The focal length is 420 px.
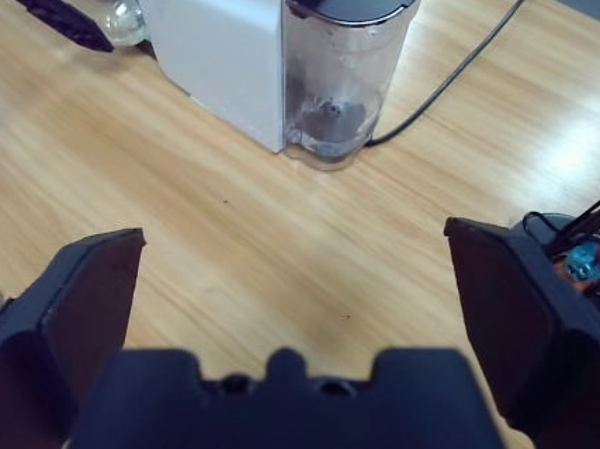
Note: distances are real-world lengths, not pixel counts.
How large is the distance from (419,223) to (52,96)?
41.7 centimetres

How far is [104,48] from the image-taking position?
429 millimetres

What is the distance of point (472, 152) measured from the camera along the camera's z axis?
44.5 centimetres

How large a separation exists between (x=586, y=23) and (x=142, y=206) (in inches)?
22.92

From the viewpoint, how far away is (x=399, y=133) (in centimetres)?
45.4

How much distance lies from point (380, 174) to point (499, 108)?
0.541ft

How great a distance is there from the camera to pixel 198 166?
424 mm

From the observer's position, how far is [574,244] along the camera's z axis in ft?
1.078

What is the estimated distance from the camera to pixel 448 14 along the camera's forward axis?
1.790 ft

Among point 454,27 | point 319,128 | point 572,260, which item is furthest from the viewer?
point 454,27

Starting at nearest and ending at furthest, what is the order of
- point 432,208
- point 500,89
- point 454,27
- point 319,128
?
point 319,128
point 432,208
point 500,89
point 454,27

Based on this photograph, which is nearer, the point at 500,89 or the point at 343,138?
the point at 343,138

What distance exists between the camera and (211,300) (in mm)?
356

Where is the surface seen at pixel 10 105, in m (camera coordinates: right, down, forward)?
(-0.317, -0.130, 0.453)

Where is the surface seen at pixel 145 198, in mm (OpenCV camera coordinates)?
(-150, -25, 403)

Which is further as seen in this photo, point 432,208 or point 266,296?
point 432,208

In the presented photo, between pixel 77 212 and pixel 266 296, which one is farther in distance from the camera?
pixel 77 212

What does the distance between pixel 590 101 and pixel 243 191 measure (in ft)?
1.312

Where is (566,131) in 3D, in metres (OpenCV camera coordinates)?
(0.285, -0.099, 0.463)

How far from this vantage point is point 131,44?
469 millimetres

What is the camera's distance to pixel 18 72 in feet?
1.566

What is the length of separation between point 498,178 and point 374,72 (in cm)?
18.7

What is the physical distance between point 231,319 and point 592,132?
0.427 meters
